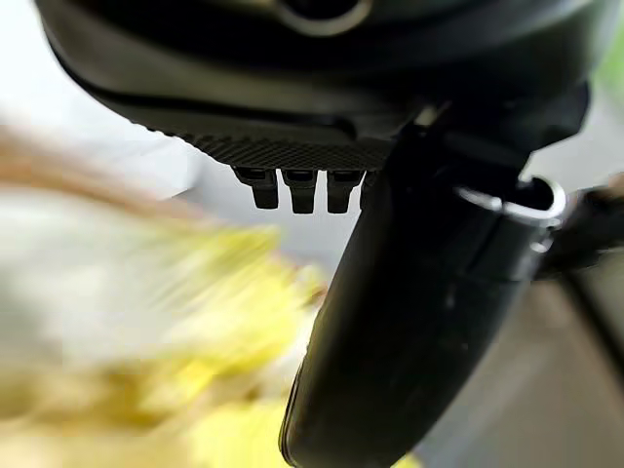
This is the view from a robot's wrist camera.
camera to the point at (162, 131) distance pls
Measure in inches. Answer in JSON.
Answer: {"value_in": 2.6}
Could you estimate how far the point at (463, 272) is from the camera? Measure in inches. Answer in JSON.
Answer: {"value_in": 1.8}
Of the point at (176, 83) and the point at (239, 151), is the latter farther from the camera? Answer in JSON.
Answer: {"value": true}
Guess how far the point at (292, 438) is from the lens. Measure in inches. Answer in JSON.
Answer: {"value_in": 2.7}
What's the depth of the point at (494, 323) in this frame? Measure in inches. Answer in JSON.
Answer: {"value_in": 1.9}
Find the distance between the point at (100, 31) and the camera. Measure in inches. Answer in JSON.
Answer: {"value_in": 1.7}
